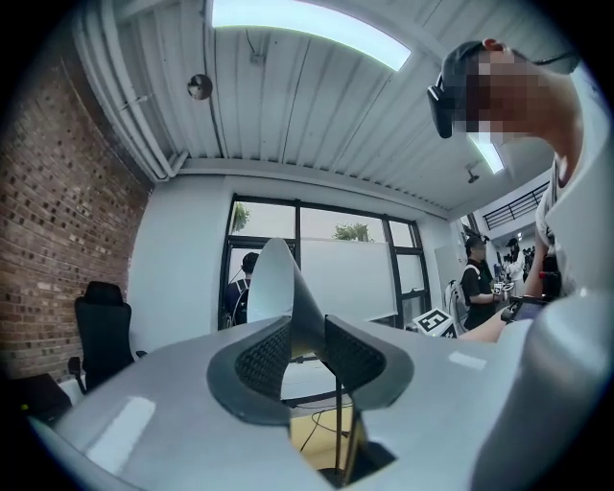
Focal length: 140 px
If I'm looking through this camera, how far away is the spot at pixel (407, 189)? Round it. Answer: 227 cm
between the spot at pixel (220, 128) and the spot at pixel (259, 180) which is further from camera Answer: the spot at pixel (259, 180)
Tell me which of the spot at pixel (189, 262) and the spot at pixel (217, 157) sits nearer to the lens. Answer: the spot at pixel (189, 262)
Estimate how far from the lens the spot at pixel (397, 153) is. Round it. Answer: 157 cm
